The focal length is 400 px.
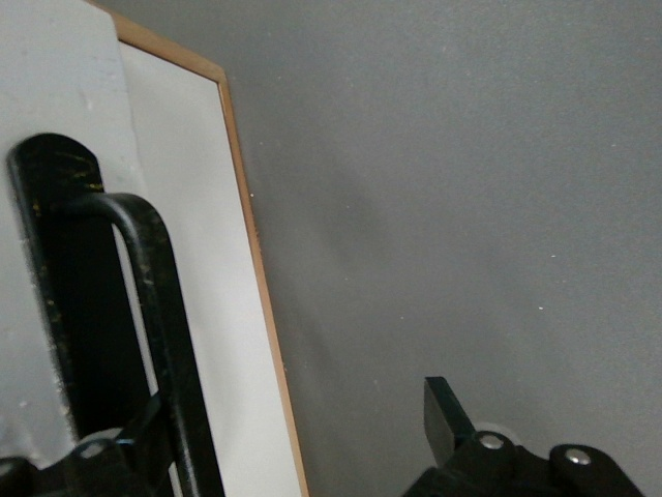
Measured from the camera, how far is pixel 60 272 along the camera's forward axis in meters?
0.127

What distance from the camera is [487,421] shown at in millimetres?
262

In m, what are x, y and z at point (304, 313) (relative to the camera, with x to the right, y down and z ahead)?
(-0.021, 0.043, 0.288)

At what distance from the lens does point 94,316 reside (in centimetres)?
13.5

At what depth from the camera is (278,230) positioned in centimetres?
28.3

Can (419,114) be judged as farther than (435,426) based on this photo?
Yes

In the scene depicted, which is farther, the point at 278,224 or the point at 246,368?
the point at 278,224

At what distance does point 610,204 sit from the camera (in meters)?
0.221

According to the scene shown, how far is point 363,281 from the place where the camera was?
27.1cm

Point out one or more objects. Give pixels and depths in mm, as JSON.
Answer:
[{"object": "black bar handle", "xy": [155, 342], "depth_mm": 116}]

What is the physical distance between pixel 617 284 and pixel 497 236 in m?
0.070

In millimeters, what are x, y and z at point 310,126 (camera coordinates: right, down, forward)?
(-15, -83, 265)

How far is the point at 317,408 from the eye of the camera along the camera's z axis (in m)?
0.298

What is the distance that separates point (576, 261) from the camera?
0.758ft

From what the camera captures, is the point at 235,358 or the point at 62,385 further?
the point at 235,358

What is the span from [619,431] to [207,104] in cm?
32.2

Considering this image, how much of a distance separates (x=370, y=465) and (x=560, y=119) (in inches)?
10.24

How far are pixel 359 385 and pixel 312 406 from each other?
0.042 m
